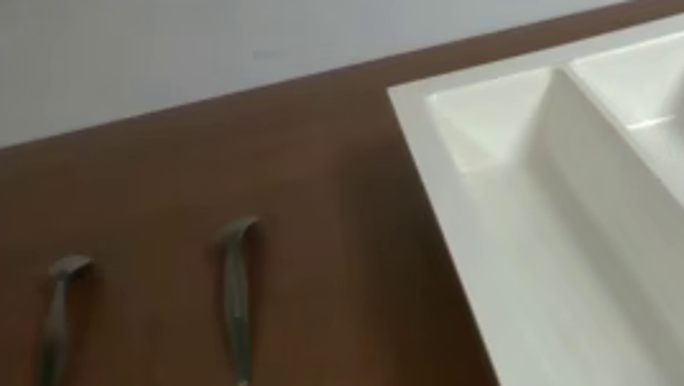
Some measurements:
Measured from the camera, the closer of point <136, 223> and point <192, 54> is point <136, 223>.
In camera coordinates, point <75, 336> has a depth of 16.4 inches.
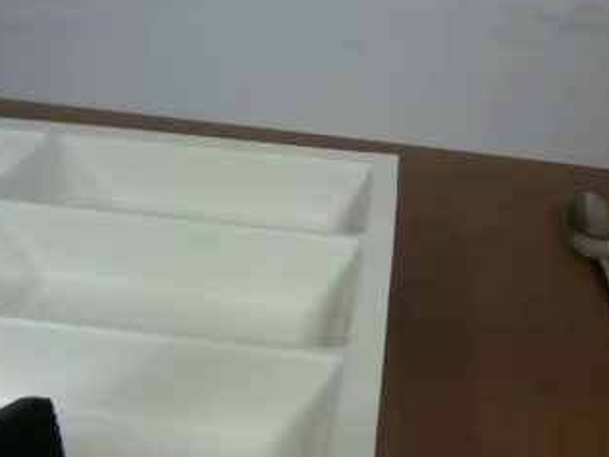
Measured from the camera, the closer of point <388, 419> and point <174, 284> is point <388, 419>.
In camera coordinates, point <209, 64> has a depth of 24.9 inches.
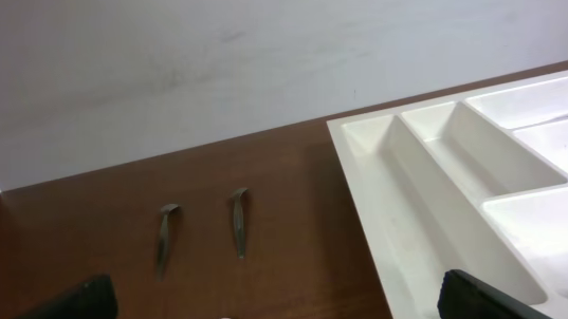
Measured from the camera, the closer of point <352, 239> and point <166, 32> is point <352, 239>.
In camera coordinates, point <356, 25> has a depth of 22.5 inches.
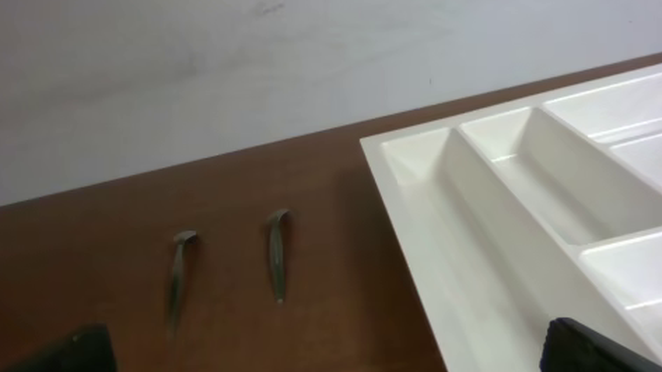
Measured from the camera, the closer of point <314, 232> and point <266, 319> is point <266, 319>.
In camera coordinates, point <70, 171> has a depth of 25.4 inches.
